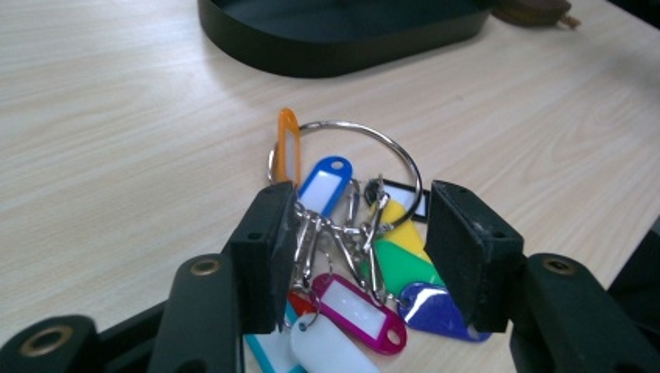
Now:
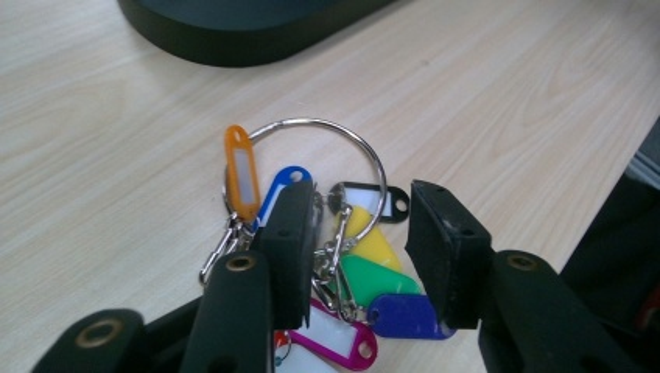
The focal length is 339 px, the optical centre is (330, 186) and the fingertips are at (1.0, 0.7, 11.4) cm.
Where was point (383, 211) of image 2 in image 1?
[417, 209]
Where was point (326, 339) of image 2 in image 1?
[354, 317]
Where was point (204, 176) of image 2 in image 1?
[251, 155]
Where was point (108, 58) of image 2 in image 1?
[181, 55]
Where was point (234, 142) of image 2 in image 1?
[286, 123]
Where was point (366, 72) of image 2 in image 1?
[406, 96]
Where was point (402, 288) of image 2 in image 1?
[435, 279]
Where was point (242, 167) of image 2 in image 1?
[289, 148]
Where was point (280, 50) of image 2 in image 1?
[331, 68]
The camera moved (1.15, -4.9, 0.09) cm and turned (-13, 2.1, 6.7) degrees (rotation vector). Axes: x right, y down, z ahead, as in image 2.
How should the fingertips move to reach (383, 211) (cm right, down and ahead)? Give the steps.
Match in image 1: (417, 209)
Lens distortion: small
Without the rotation = (417, 209) rotated by (13, -2.1, -6.7) degrees = (403, 122)
Parallax in y = 122 − 211 = -89 px
Pixels from centre = 122 − 186 = -64 px
Depth = (focal length × move down − pixels from centre × move ahead) / parallax = (339 × (-4.9) − (-64) × 0.09) / (-89) = (-1661.1 − (-5.76)) / (-89) = -1655.34 / (-89) = 18.6 cm
Right of the camera = (x − centre x) × depth / focal length = (383 − 330) × 18.6 / 339 = 2.9 cm
Down from the camera = (y − centre y) × depth / focal length = (211 − 186) × 18.6 / 339 = 1.4 cm
Offset = (right, down, depth) − fingertips = (2.9, 1.4, 18.6) − (1.0, 0.7, 11.4) = (1.9, 0.7, 7.2) cm
If I closed now, would that point be between the fingertips? no
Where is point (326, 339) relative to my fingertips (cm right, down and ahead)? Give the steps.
Match in image 1: (354, 317)
Lens distortion: small
Without the rotation = (354, 317) rotated by (13, -2.1, -6.7) degrees = (350, 232)
Parallax in y = 232 − 339 = -107 px
Pixels from centre = 232 − 186 = 46 px
Depth = (focal length × move down − pixels from centre × move ahead) / parallax = (339 × (-4.9) − 46 × 0.09) / (-107) = (-1661.1 − 4.14) / (-107) = -1665.24 / (-107) = 15.6 cm
Right of the camera = (x − centre x) × depth / focal length = (326 − 330) × 15.6 / 339 = -0.2 cm
Down from the camera = (y − centre y) × depth / focal length = (339 − 186) × 15.6 / 339 = 7.0 cm
Offset = (right, down, depth) − fingertips = (-0.2, 7.0, 15.6) − (1.0, 0.7, 11.4) = (-1.2, 6.3, 4.2) cm
If I closed now, would that point be between the fingertips? no
